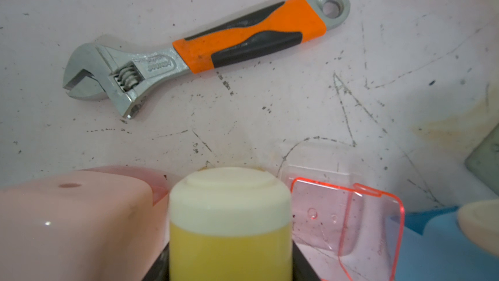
- the orange-and-black handle at (287, 23) tip-to-tip length (inches): 4.7
- viewer distance to the orange-and-black handle at (287, 23) (inches): 5.0
- the pale pink rounded sharpener at (63, 238) distance from viewpoint (inches): 2.6
